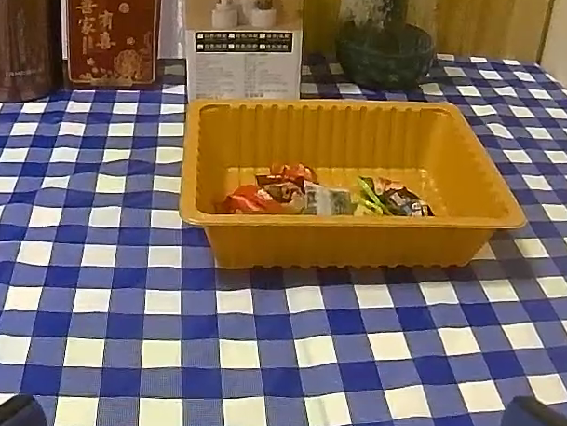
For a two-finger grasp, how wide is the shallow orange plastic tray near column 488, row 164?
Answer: ~27.8 centimeters
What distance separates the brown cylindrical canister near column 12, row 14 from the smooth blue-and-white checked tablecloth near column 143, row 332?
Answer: ~44.5 centimeters
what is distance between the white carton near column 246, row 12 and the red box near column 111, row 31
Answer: ~16.3 centimeters
